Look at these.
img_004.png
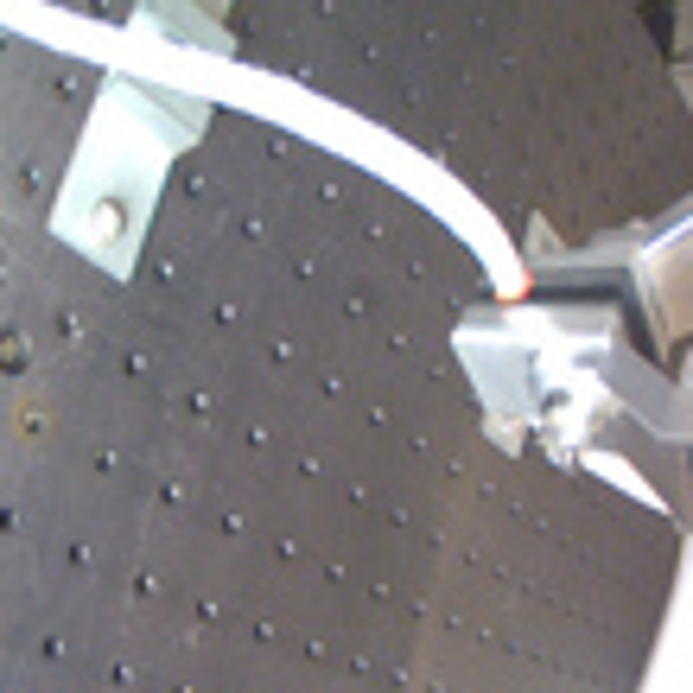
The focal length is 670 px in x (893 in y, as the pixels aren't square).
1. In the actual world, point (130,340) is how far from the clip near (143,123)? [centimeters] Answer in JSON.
{"answer_cm": 5.2}
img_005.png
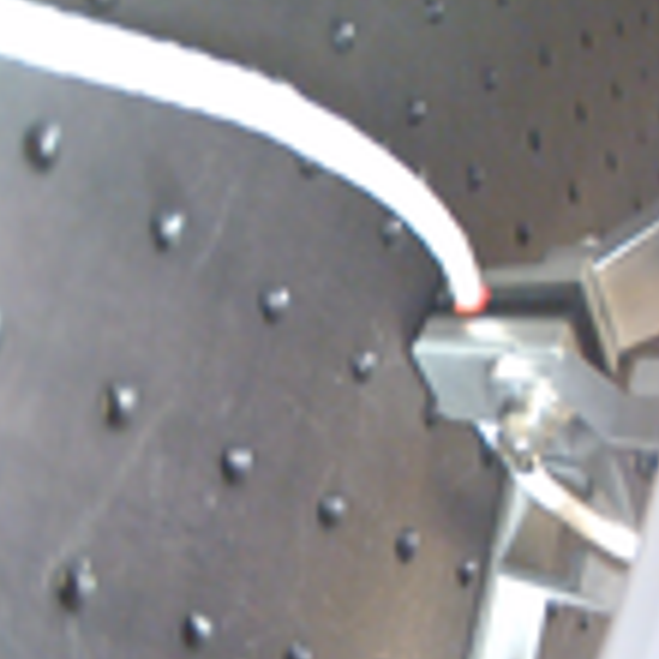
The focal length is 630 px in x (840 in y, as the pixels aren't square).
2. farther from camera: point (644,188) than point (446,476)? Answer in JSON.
{"answer": true}
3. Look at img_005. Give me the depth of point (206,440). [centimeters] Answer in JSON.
{"answer_cm": 11.3}
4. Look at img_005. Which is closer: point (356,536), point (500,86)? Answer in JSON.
{"answer": "point (356,536)"}
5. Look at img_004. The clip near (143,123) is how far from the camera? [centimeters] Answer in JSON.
{"answer_cm": 20.1}
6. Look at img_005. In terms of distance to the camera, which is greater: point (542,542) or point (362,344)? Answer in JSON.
{"answer": "point (542,542)"}
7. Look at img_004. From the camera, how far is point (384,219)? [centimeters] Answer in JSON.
{"answer_cm": 27.1}
